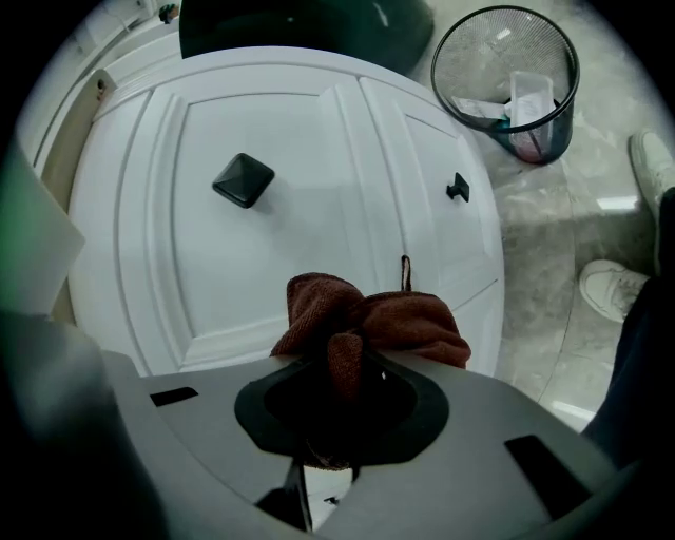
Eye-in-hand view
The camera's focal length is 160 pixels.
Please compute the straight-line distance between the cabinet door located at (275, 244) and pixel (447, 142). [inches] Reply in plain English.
They're about 10.3 inches apart.
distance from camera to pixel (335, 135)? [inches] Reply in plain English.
About 4.3 inches from the camera.
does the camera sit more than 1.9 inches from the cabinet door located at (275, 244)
yes
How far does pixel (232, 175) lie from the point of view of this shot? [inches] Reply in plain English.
2.9 inches from the camera.
